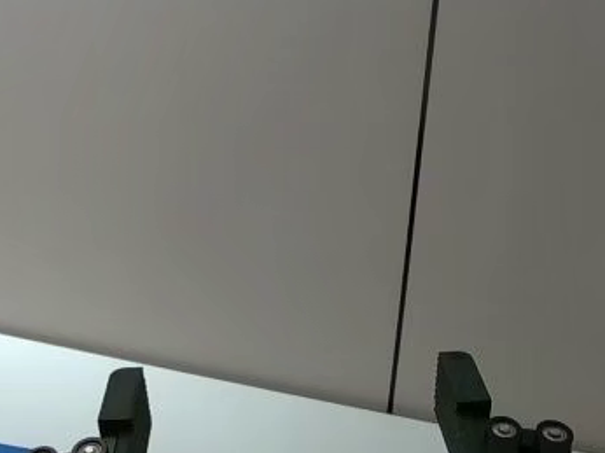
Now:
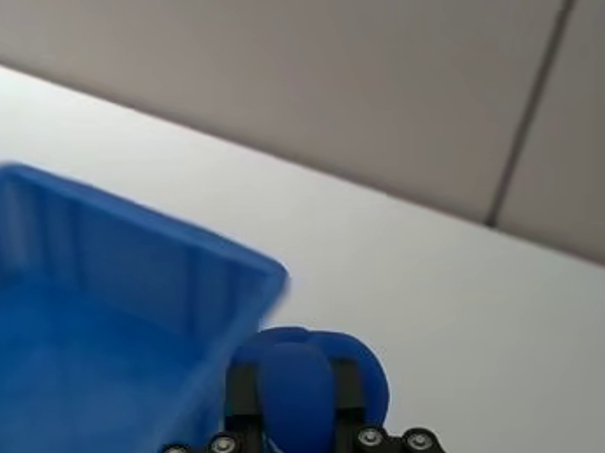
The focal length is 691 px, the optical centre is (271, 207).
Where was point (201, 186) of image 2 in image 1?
hidden
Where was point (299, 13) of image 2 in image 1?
[204, 258]
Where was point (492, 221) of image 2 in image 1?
[390, 408]
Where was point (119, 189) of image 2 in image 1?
[66, 432]
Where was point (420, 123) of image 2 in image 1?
[316, 334]
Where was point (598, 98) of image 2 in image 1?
[450, 302]
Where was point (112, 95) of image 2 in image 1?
[51, 337]
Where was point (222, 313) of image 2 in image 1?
out of view
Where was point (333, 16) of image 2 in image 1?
[231, 259]
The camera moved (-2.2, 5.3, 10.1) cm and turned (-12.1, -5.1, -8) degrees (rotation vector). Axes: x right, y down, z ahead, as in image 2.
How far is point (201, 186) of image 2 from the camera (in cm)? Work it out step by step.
Same point in image 1: hidden, so can't triangulate
Estimated depth ≈ 51.0 cm
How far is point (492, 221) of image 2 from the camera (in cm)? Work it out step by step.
Same point in image 1: (390, 408)
Lens distortion: small
With the camera's turn undone = (390, 408) rotated by (12.1, 5.1, 8) degrees = (430, 278)
Disparity in x = 430 - 492 = -62 px
Pixels from centre = 430 - 271 = 159 px
Depth = (focal length · move right - pixels from centre · move ahead) / disparity = (691 · (-2.2) - 159 · 10.1) / (-62) = (-1520.2 - 1605.9) / (-62) = -3126.1 / (-62) = 50.4 cm
